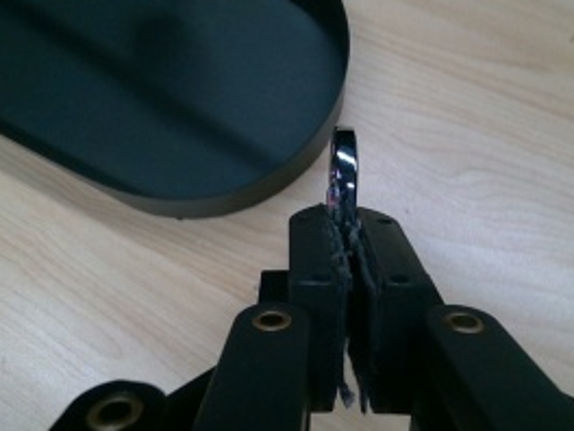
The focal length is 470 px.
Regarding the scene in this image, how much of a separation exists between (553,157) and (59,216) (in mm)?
245

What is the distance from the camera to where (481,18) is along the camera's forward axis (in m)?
0.26

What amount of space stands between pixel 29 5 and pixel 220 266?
185 mm

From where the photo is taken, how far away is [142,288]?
0.22 meters

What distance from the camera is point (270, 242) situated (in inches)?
8.87

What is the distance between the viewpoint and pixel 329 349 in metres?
0.08

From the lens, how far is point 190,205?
0.21 m

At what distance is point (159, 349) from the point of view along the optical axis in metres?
0.21

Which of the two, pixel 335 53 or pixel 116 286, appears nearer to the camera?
pixel 116 286

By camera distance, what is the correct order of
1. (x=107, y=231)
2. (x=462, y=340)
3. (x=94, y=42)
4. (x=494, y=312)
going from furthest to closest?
(x=94, y=42)
(x=107, y=231)
(x=494, y=312)
(x=462, y=340)

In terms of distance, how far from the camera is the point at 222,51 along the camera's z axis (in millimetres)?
253

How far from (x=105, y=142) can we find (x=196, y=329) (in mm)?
106

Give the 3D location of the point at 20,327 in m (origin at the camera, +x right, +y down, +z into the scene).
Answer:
(-0.123, 0.052, 0.220)

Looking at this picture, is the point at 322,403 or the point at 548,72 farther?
the point at 548,72

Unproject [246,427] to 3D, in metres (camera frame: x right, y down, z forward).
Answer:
(-0.004, 0.024, 0.052)

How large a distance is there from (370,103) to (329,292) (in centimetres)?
18.4

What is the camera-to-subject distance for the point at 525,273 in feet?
0.70
